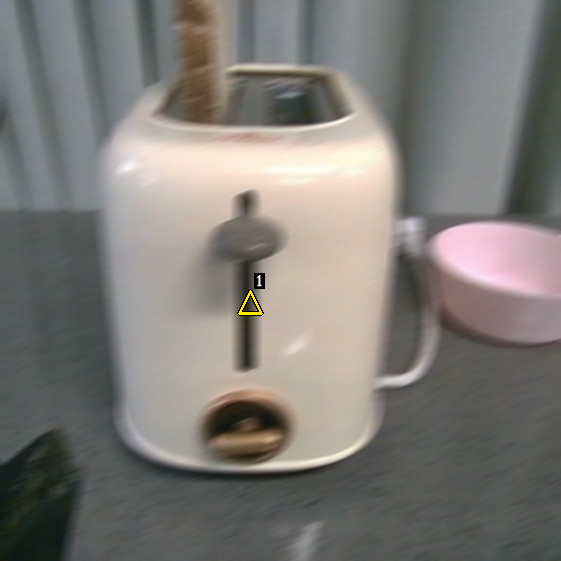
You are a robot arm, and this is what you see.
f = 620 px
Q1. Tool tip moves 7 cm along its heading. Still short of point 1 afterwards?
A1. Yes

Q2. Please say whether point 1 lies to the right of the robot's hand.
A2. No

